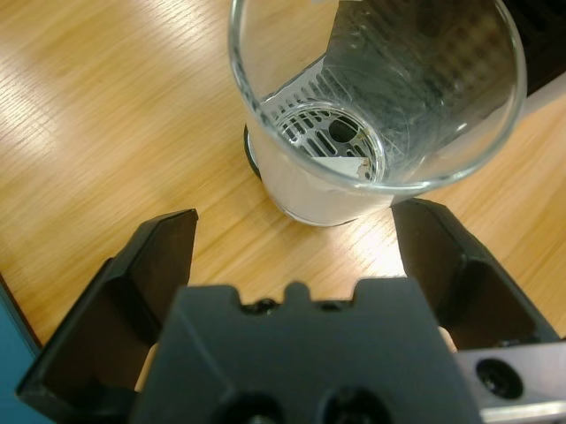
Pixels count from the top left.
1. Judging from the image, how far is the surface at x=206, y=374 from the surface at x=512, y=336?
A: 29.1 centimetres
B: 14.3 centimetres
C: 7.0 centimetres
C: 7.0 centimetres
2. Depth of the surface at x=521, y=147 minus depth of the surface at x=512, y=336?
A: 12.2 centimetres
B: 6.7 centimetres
A: 12.2 centimetres
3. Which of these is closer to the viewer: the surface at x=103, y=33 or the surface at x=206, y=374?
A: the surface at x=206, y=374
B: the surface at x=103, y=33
A: the surface at x=206, y=374
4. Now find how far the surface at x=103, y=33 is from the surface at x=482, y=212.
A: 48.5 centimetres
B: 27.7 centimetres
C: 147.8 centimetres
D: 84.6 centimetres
B: 27.7 centimetres
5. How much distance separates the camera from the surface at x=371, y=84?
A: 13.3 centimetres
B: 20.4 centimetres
A: 13.3 centimetres
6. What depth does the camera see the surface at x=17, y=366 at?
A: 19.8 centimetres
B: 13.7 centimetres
B: 13.7 centimetres
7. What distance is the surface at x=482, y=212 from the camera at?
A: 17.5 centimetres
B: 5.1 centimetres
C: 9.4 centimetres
A: 17.5 centimetres
